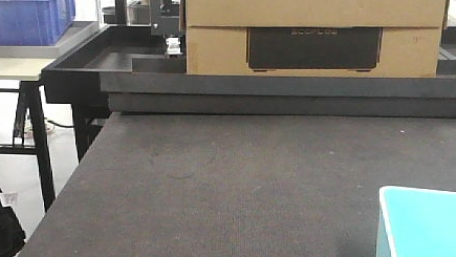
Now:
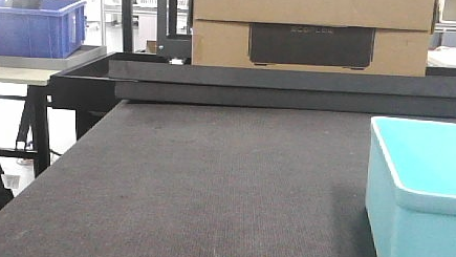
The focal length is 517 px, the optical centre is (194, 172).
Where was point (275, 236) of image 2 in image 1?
out of view
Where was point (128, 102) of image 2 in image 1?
[122, 114]
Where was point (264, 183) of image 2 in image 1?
[267, 242]
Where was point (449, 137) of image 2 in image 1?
out of view
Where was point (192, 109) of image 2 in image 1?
[190, 125]
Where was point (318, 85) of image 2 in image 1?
[321, 91]
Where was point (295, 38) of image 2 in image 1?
[296, 40]
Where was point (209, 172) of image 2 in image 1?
[209, 227]
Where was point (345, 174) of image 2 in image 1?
[352, 223]
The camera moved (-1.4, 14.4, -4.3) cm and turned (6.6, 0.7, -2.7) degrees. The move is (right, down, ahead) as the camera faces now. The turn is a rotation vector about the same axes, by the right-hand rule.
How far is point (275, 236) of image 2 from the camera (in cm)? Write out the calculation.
Same point in image 1: out of view, so can't triangulate
Depth by eye: about 50.5 cm
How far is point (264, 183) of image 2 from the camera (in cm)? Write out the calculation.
Same point in image 1: (267, 242)
Lens distortion: small
Without the rotation = (267, 242) rotated by (-6.6, -0.7, 2.7) degrees = (257, 307)
Disparity in y = 307 - 183 = 124 px
Pixels from centre = 307 - 172 = 135 px
Depth = (focal length * move down - pixels from centre * move ahead) / disparity = (517 * 14.4 - 135 * (-4.3)) / 124 = (7444.8 - (-580.5)) / 124 = 8025.3 / 124 = 64.7 cm
